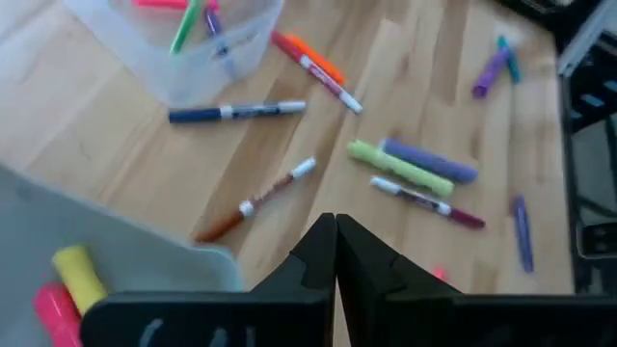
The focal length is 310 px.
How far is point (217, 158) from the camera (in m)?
0.288
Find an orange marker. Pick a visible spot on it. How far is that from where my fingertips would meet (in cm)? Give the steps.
Where the fingertips would meet: at (339, 231), depth ~ 11.0 cm
Orange marker: at (292, 38), depth ~ 36.8 cm
Ahead = object depth - fingertip depth = 36.8 - 11.0 = 25.8 cm
Right of the fingertips ~ -3.2 cm
Down from the fingertips ~ -18.3 cm
Straight-line distance = sqrt(ahead**2 + right**2 + down**2) = sqrt(25.8**2 + (-3.2)**2 + (-18.3)**2) = 31.8 cm
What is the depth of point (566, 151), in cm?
44.8
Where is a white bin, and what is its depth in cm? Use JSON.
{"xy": [142, 261], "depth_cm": 23.4}
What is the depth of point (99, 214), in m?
0.233
